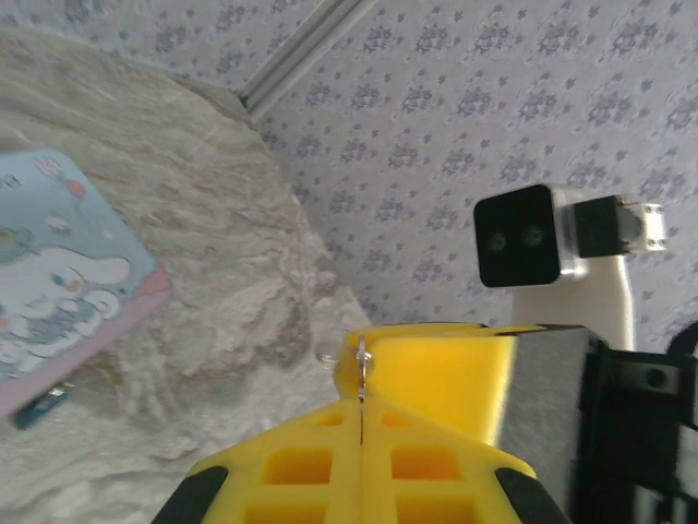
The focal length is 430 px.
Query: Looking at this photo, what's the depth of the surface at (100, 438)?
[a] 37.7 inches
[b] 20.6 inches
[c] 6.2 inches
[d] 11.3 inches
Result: [d]
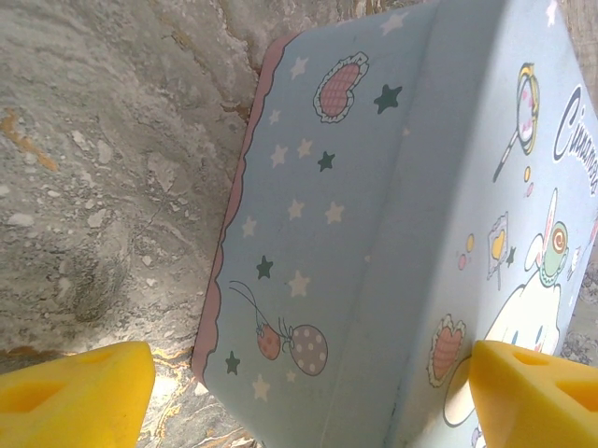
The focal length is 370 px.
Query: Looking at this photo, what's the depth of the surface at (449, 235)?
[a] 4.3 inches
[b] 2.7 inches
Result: [b]
